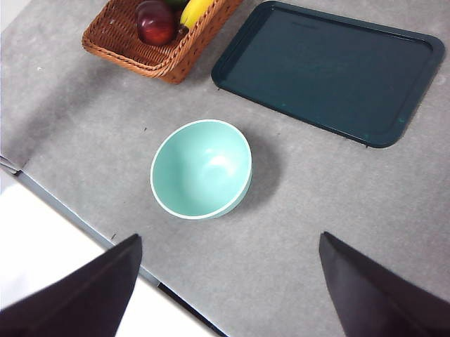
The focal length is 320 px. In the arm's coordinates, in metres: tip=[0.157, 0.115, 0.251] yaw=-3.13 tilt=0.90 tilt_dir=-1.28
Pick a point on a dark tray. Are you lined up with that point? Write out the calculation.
Dark tray: at (330, 67)
Spot straight below the gripper: (303, 298)
Offset right in the picture ≈ 0.062 m
Offset up in the picture ≈ 0.276 m
Picture right, in the arm's axes = (cos(yaw), sin(yaw)) = (cos(-3.13), sin(-3.13)) = (-1.000, -0.012)
Picture up, in the arm's axes = (-sin(yaw), cos(yaw)) = (0.012, -1.000)
Move = offset right * picture right + offset up * picture up = 0.062 * (-1.000, -0.012) + 0.276 * (0.012, -1.000) = (-0.059, -0.277) m
Target = tip + move = (0.157, 0.115) + (-0.059, -0.277) = (0.098, -0.162) m
Length of the move = sqrt((-0.059)^2 + (-0.277)^2) = 0.283 m
Lined up (within 0.02 m)? 0.283 >= 0.02, so no
